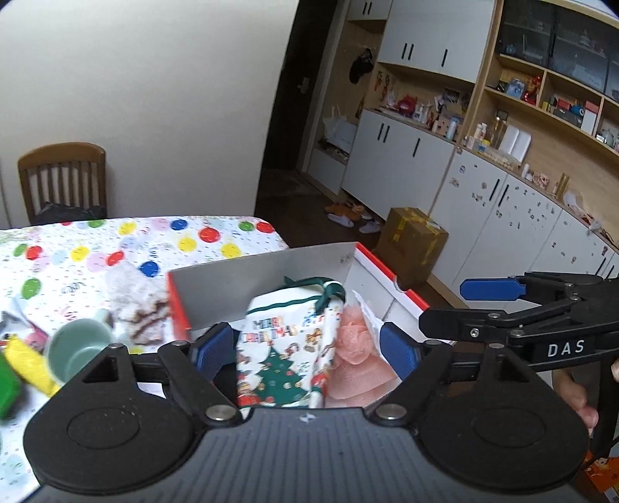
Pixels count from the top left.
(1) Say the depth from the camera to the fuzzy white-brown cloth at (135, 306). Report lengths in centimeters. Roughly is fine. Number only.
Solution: 32
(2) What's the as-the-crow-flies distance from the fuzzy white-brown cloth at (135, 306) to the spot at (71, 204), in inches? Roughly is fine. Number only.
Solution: 39
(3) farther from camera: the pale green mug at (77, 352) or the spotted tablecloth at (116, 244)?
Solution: spotted tablecloth
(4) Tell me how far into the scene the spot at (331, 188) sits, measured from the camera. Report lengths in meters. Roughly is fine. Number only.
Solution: 2.81
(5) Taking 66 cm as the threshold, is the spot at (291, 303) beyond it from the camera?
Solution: No.
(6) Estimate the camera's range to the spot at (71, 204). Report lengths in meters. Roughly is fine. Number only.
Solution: 0.90
